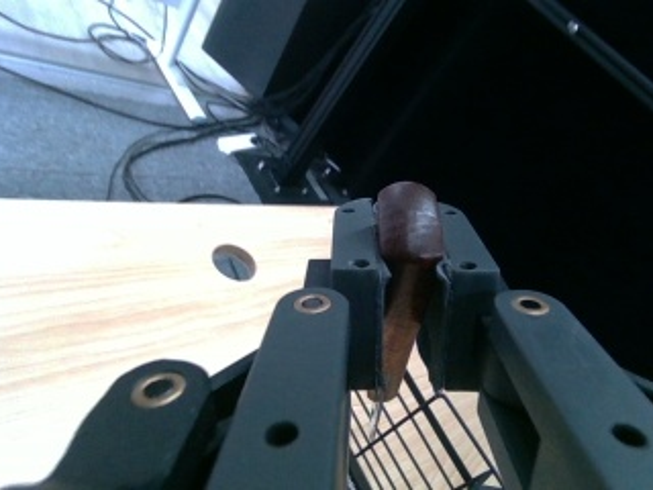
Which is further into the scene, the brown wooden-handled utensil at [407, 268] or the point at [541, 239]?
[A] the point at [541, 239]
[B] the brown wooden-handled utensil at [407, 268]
[A] the point at [541, 239]
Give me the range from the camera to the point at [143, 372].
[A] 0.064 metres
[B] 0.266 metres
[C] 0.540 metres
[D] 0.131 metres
[A] 0.064 metres
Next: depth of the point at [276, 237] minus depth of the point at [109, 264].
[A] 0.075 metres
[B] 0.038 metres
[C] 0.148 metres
[C] 0.148 metres
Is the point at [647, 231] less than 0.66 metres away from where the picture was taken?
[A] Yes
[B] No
[B] No
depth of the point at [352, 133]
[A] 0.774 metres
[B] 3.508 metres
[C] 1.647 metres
[C] 1.647 metres
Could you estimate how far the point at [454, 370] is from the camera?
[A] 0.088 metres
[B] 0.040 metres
[A] 0.088 metres
